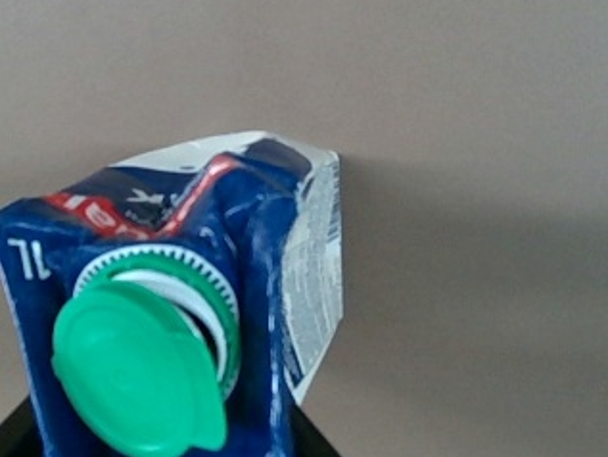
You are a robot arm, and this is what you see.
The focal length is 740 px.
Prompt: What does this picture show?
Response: A mostly blue carton with red and white markings and a green cap is seen from above against a plain grayish-brown surface.

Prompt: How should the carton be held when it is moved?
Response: Upright, with a gentle grip

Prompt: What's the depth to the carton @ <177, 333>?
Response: about 12.0 cm

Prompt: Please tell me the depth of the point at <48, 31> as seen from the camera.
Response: about 30.5 cm

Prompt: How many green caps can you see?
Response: There is one green cap.

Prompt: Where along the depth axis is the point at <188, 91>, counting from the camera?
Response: about 31.0 cm

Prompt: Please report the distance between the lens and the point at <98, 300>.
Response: about 12.0 cm

